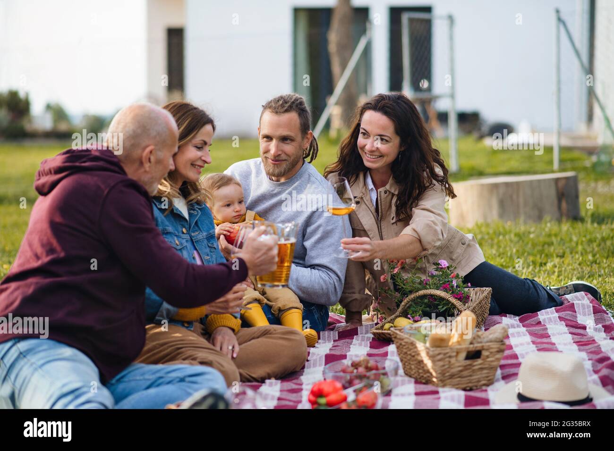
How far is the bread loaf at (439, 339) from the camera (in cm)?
360.7
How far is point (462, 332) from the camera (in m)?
3.646
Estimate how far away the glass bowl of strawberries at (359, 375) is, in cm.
356.9
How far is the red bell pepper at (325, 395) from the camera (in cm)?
324.4
